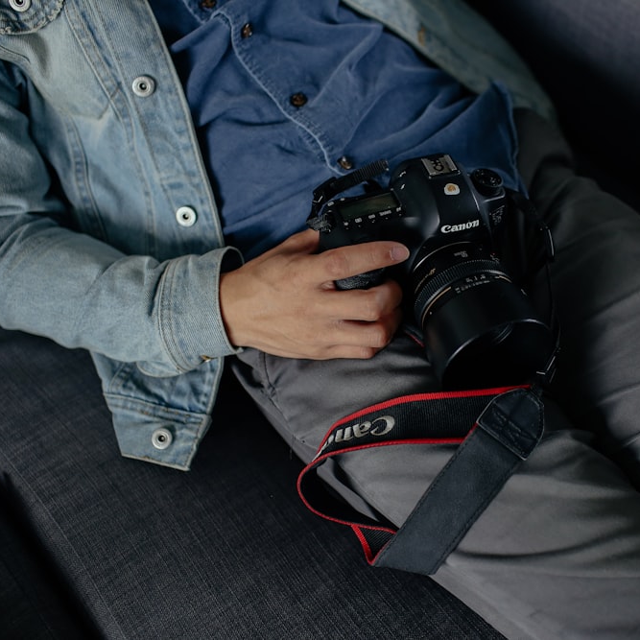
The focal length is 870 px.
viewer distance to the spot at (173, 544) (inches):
21.8
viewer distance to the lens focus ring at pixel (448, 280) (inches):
19.5
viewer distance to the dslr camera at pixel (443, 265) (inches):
20.1
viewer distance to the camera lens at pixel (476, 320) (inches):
18.5
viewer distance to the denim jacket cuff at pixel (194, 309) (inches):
21.7
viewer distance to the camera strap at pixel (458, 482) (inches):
19.1
